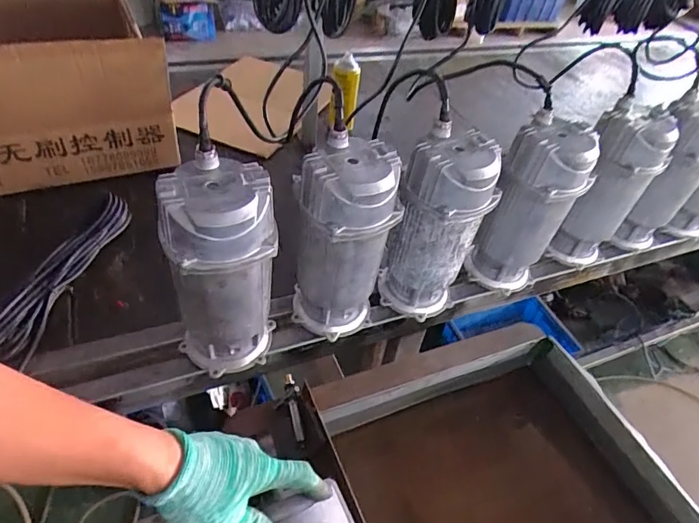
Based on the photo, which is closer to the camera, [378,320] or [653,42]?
[378,320]

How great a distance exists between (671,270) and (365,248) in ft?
7.006

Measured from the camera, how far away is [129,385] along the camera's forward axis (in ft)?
2.183

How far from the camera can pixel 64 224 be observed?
0.942 m

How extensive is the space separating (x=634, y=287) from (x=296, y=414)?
6.497 feet

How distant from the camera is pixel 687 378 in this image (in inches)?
71.40

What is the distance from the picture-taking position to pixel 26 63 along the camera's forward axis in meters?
0.812

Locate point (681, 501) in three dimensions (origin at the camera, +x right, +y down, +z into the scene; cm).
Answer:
(45.5, 32.9, 65.6)

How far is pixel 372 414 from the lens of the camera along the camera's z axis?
0.738m

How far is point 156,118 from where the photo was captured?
98.2 cm

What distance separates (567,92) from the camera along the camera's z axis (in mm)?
1583

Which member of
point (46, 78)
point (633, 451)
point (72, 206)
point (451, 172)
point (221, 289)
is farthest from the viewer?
point (72, 206)

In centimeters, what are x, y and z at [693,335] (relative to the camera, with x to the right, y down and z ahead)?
(140.3, 30.1, 195.3)

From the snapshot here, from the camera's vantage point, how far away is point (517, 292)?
91.4 cm

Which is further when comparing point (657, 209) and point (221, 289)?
point (657, 209)

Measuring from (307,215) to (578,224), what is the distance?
0.560 metres

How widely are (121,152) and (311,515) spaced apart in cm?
82.9

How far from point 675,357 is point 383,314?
167.9 centimetres

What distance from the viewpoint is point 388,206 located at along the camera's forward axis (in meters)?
0.600

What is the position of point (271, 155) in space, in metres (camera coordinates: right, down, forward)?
(-0.186, -0.255, 1.148)

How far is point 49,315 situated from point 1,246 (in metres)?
0.274

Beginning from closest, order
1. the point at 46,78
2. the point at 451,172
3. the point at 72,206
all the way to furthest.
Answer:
the point at 451,172 < the point at 46,78 < the point at 72,206

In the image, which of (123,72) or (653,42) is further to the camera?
(653,42)
